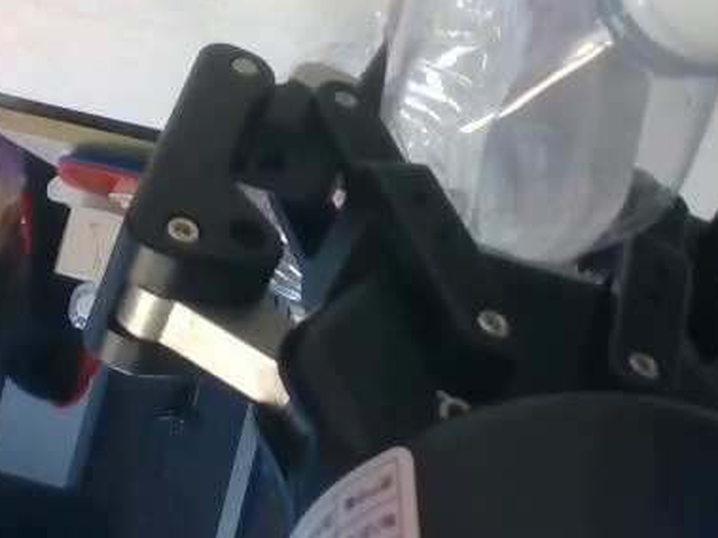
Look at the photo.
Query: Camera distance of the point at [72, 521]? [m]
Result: About 4.864 m from the camera.
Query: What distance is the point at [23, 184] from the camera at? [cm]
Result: Looks like 271.6 cm.
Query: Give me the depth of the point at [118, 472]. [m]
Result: Estimated at 4.901 m.
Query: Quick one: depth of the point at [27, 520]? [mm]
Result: Its depth is about 4836 mm.
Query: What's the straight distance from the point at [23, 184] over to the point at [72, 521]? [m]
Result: It comes to 2.527 m.
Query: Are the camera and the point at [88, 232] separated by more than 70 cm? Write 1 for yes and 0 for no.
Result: 1
